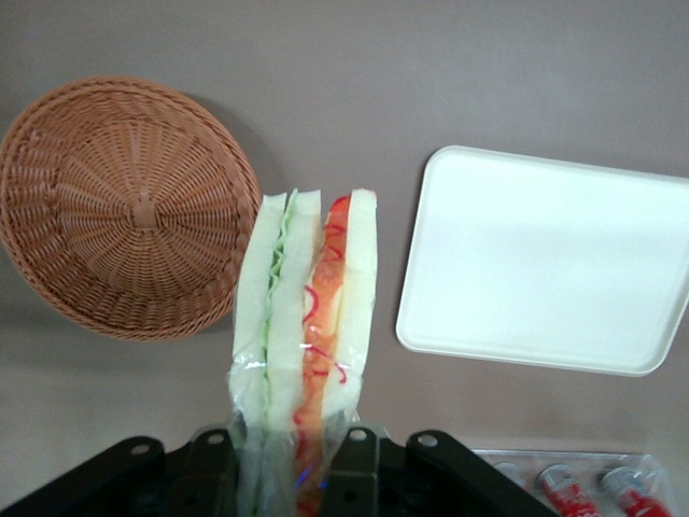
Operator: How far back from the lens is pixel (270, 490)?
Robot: 11.4 cm
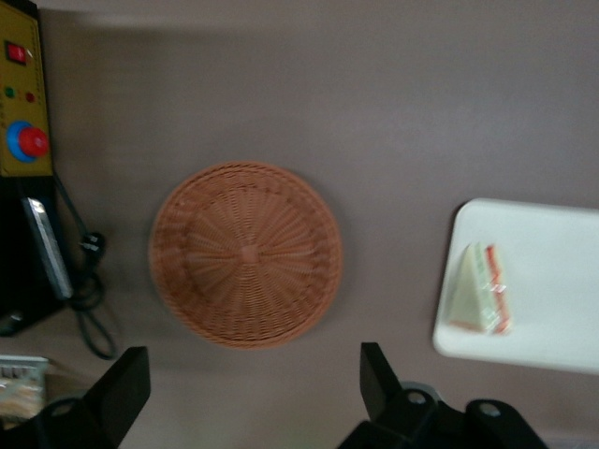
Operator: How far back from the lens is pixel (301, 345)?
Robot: 63.3 cm
